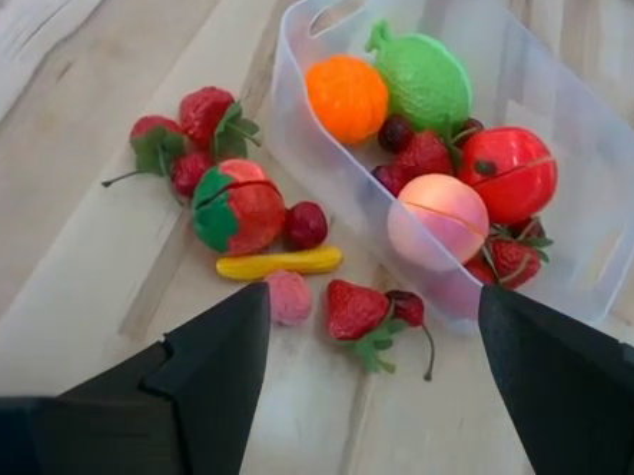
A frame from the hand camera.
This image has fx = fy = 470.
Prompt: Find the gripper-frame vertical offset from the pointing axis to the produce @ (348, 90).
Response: 1.4 inches up

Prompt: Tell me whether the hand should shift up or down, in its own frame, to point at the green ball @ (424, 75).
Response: up

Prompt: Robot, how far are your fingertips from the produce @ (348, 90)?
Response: about 6.9 inches

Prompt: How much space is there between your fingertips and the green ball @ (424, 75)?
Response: about 8.0 inches

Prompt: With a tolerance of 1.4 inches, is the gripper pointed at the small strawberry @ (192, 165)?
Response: no

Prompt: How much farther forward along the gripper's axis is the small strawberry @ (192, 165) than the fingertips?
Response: about 5.2 inches

